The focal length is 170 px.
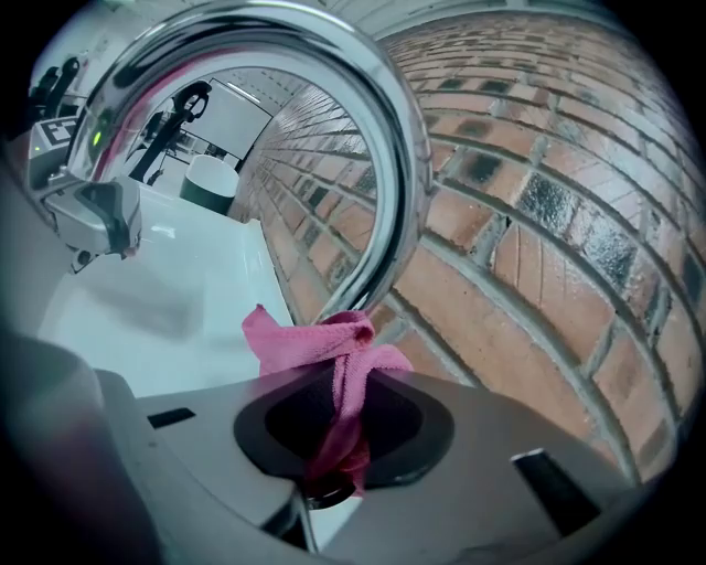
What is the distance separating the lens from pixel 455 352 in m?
0.111

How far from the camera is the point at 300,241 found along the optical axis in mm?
289

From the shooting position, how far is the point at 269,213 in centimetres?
44.7

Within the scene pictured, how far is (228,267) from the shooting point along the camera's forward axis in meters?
0.318

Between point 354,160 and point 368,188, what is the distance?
3.40 inches

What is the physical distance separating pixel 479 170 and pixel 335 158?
26.3 centimetres

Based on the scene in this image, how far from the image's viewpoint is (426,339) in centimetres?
12.8

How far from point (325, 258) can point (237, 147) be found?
3151 mm

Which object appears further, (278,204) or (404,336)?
(278,204)

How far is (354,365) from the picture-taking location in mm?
91

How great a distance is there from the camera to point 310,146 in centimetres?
40.3

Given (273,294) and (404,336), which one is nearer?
(404,336)

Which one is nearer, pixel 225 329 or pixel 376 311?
pixel 376 311

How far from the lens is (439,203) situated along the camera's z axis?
0.143 meters

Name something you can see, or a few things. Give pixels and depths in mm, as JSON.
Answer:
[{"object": "cloth", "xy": [332, 345], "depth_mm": 96}]

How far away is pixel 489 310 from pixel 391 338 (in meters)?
0.086

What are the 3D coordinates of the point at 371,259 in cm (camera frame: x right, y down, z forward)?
(1.0, -0.9, 7.7)

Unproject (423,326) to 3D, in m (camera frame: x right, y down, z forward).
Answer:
(0.063, 0.039, 0.132)
